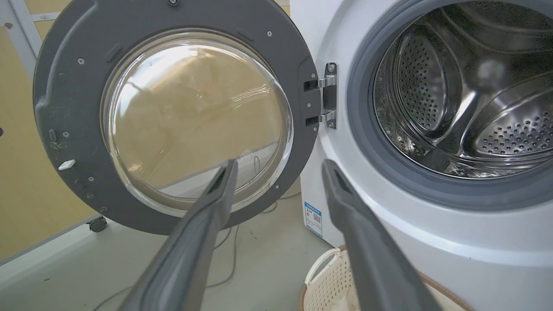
farther from camera (the point at (x=476, y=159) vs the point at (x=145, y=94)): the point at (x=476, y=159)
farther from camera (the point at (x=246, y=74) vs the point at (x=324, y=100)): the point at (x=324, y=100)
farther from camera (the point at (x=201, y=168) vs the point at (x=46, y=192)): the point at (x=46, y=192)
the point at (x=46, y=192) ↔ the point at (x=246, y=74) distance: 34.5 inches
the point at (x=39, y=102) to the point at (x=201, y=168) straight line: 9.2 inches
